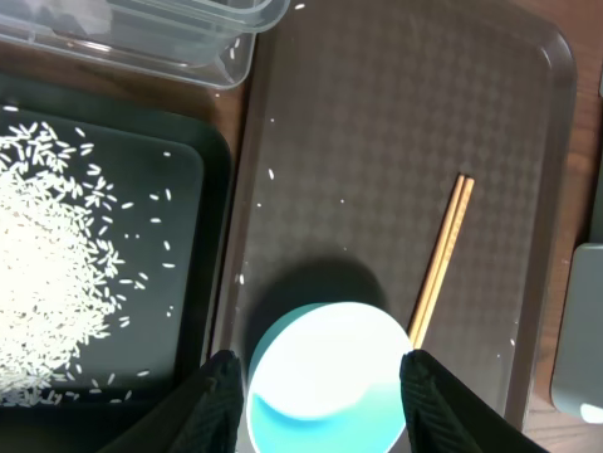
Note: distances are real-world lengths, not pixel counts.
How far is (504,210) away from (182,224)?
0.28 metres

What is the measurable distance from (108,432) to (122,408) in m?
0.02

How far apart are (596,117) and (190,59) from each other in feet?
1.31

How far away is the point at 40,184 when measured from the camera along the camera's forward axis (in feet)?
0.77

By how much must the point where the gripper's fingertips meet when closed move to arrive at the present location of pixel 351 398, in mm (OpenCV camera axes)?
(35, 97, 215)

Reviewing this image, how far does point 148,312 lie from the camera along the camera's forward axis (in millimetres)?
259

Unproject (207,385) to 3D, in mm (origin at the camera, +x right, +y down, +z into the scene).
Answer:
(-17, 29, 74)

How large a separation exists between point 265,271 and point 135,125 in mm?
123

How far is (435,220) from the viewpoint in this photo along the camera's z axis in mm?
334

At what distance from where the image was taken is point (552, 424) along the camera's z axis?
16.01 inches

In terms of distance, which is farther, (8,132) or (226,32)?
(8,132)

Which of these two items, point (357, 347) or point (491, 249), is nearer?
point (357, 347)

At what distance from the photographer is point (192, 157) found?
262 millimetres

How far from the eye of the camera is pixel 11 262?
9.05 inches

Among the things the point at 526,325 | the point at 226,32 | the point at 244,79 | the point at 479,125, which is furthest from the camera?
the point at 526,325

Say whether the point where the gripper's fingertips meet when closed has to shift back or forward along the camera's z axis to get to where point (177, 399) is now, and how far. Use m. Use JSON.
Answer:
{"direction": "back", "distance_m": 0.026}

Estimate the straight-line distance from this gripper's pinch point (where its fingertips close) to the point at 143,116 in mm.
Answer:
194

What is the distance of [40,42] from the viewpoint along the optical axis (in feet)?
0.74

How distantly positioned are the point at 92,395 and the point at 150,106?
17.9cm

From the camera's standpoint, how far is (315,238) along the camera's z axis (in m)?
0.30

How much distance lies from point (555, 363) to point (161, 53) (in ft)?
1.47

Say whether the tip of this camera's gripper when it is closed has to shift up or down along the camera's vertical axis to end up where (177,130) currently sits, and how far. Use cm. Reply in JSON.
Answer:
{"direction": "up", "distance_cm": 9.1}

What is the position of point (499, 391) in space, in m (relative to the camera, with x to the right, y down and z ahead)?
(0.186, 0.155, 0.373)

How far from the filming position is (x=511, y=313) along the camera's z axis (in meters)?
0.37

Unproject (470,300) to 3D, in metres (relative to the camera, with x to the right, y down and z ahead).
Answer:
(0.149, 0.065, 0.352)

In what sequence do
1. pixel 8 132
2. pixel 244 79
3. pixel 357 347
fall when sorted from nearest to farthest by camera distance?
pixel 8 132 < pixel 244 79 < pixel 357 347

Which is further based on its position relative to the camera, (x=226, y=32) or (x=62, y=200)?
(x=62, y=200)
